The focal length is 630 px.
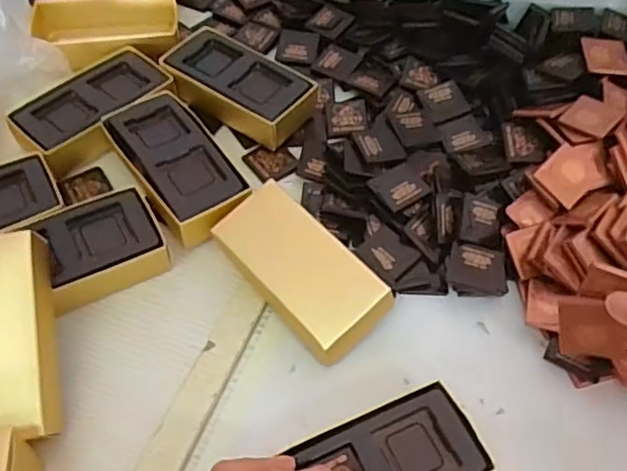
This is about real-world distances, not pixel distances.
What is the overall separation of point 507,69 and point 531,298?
20.4cm

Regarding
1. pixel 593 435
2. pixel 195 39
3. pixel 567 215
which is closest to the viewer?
pixel 593 435

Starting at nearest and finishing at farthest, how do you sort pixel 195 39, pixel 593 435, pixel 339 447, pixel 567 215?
pixel 339 447 → pixel 593 435 → pixel 567 215 → pixel 195 39

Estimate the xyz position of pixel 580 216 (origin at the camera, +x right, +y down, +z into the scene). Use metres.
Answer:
(0.179, -0.013, 0.424)

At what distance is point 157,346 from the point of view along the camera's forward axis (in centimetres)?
39.1

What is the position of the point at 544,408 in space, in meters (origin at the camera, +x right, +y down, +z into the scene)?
(0.140, 0.105, 0.382)

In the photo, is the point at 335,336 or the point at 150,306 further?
the point at 150,306

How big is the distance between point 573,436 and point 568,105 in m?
0.23

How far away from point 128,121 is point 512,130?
28.6 centimetres

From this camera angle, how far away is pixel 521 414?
0.38 metres

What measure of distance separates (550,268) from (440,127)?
14.9cm

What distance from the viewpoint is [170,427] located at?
362 mm

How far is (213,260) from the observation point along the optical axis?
428 mm

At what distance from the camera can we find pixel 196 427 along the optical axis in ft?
1.19

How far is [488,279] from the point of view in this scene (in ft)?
1.37

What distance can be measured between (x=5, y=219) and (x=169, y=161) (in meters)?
0.11

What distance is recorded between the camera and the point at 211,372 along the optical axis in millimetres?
383

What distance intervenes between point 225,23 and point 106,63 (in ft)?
0.41

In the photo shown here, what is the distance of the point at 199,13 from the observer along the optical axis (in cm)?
58.2

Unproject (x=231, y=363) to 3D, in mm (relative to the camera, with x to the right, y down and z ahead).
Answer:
(-50, 79, 387)

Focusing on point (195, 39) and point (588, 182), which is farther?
point (195, 39)

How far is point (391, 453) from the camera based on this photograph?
335mm

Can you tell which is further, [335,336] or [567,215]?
[567,215]
